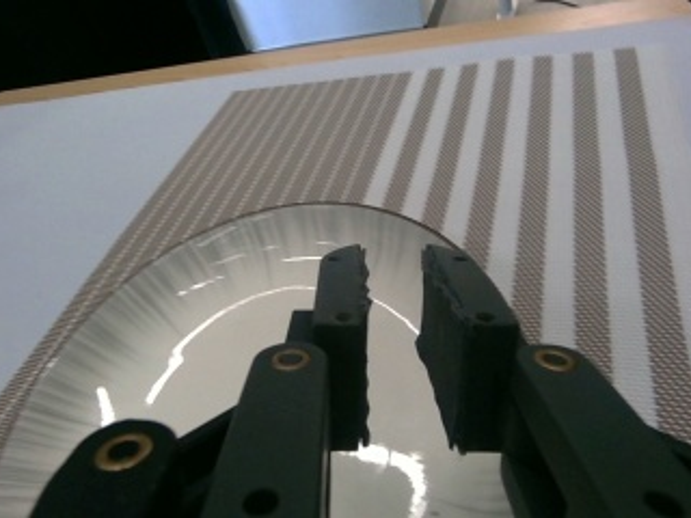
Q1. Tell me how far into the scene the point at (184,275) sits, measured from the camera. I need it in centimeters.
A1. 21.3

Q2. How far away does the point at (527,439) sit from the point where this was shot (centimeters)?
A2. 7.1

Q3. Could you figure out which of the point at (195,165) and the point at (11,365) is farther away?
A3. point at (195,165)

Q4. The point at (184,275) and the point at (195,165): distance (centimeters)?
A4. 13.5

